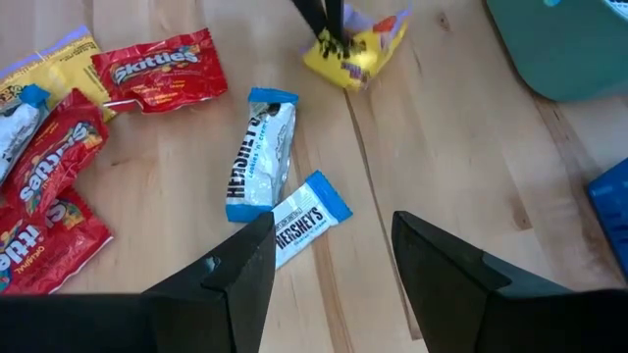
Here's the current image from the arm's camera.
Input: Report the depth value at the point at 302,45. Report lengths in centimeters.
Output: Looks like 23 cm.
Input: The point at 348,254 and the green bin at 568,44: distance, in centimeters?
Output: Around 16 cm, point to point.
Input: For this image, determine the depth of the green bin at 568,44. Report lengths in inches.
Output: Estimated at 6 in.
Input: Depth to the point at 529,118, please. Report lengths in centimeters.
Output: Depth: 21 cm.
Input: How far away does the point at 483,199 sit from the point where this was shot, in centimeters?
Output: Depth: 19 cm.
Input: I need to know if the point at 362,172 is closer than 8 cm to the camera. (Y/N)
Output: N.
